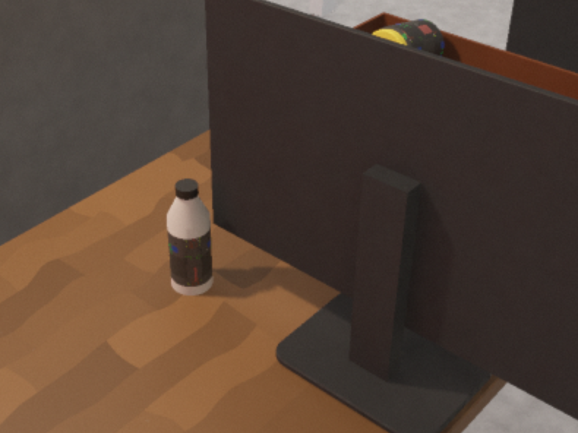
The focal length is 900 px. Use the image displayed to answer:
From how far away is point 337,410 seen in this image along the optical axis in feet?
3.456

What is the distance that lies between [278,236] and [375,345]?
18.0 centimetres

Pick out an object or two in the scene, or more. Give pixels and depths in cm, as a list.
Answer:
- monitor (445, 218): 93.8 cm
- bottle (189, 240): 115.2 cm

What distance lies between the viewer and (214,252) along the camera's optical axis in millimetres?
1283

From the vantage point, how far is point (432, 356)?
1.115 metres

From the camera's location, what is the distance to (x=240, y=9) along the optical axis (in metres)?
0.987

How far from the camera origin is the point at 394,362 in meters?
1.070

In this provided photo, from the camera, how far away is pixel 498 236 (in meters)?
0.905

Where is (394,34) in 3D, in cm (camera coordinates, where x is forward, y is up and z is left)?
(139.3, 28.1, -16.2)

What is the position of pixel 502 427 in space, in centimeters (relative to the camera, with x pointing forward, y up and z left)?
(218.8, -49.4, -49.6)

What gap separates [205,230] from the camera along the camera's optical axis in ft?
3.796

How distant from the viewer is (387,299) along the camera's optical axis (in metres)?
1.011

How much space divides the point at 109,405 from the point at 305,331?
0.262m

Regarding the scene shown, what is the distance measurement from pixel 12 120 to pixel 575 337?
1088 mm

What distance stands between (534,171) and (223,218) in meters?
0.464
